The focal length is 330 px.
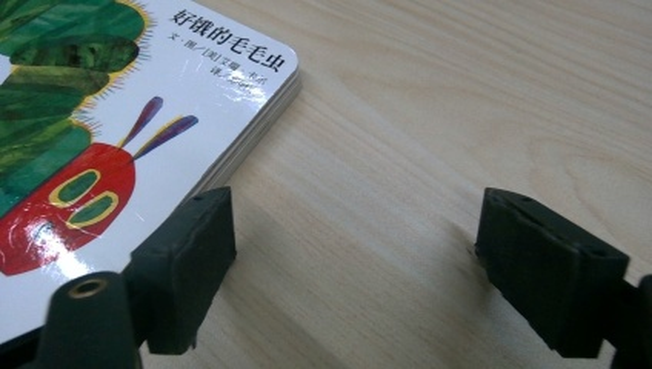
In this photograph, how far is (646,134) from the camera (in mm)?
123

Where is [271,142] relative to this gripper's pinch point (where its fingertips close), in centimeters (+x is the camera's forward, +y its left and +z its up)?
(1.3, 2.9, 2.4)

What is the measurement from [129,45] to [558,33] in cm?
18.0

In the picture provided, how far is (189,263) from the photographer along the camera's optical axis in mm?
66

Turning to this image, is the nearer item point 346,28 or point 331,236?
point 331,236

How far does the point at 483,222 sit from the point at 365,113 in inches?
2.48

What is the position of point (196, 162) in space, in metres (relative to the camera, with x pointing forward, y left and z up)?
(0.105, 0.041, 0.007)

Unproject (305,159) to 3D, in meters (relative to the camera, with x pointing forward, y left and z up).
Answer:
(0.122, 0.007, 0.010)

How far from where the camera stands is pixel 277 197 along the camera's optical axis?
0.379 ft

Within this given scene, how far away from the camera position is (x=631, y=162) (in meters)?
0.12

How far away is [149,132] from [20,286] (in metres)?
0.05

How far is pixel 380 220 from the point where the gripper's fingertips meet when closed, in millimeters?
10

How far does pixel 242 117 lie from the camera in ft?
0.37

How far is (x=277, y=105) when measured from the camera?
12.5 centimetres

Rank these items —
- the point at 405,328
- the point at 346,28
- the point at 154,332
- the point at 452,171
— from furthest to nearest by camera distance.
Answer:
1. the point at 346,28
2. the point at 452,171
3. the point at 405,328
4. the point at 154,332

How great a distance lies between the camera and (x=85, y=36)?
12.7 centimetres

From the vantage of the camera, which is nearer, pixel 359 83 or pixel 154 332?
pixel 154 332

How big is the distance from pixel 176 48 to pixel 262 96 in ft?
0.13

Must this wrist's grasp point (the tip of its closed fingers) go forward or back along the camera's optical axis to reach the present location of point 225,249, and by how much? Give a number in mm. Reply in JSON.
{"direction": "back", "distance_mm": 27}

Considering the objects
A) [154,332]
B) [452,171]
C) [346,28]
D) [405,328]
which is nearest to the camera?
[154,332]

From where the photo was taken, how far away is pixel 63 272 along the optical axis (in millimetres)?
90

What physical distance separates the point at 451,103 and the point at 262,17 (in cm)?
9.6

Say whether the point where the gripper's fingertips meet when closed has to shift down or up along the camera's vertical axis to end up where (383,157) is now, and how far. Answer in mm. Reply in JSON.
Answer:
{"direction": "up", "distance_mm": 18}

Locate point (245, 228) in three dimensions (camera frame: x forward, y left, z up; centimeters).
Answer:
(11.1, 2.6, -1.4)

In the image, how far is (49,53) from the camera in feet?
0.40

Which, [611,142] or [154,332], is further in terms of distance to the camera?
[611,142]

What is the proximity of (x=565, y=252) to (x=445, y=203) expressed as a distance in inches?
2.08
